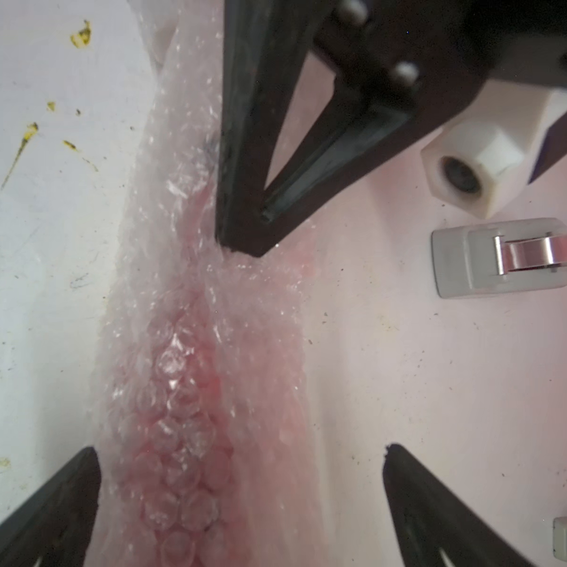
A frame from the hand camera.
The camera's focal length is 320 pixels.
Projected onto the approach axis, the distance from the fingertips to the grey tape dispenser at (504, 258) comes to 158 mm.
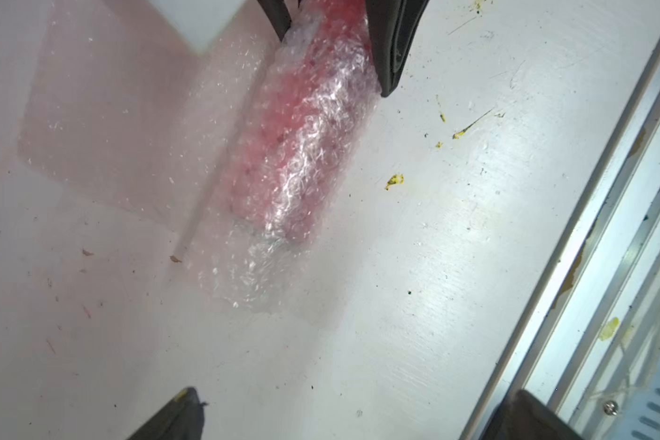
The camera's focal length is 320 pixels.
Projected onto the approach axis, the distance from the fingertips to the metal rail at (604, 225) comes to 128 mm.
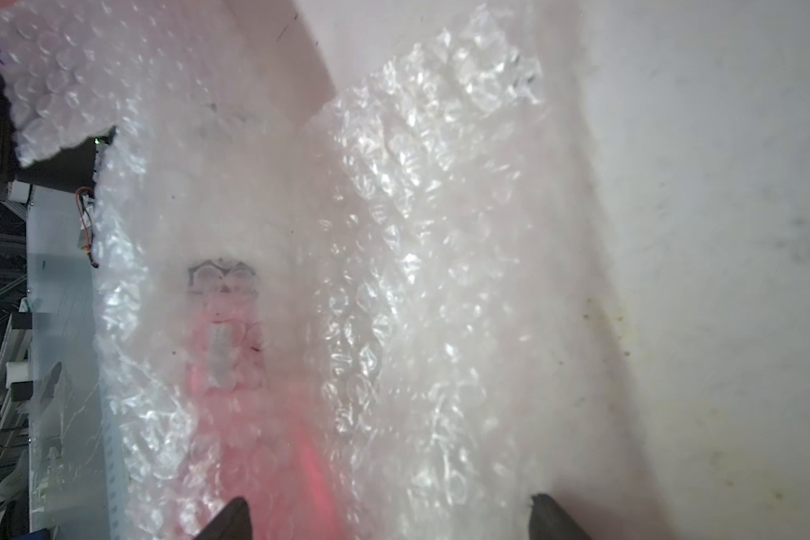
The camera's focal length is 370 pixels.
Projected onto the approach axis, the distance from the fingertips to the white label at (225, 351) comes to 50 mm.
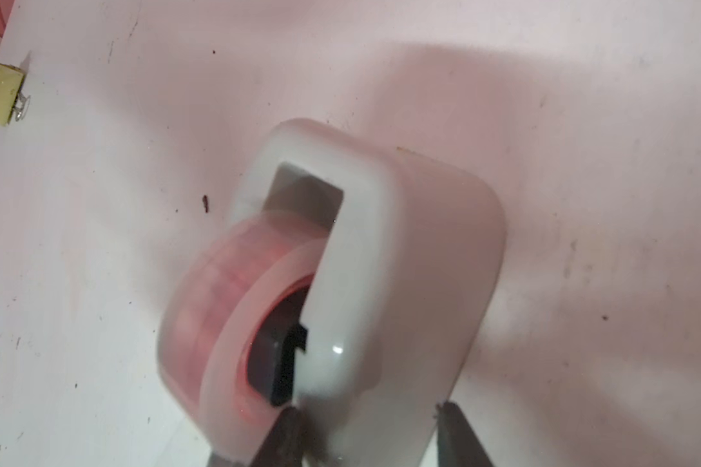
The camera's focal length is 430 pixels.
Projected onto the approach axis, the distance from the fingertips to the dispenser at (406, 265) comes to 10 mm.
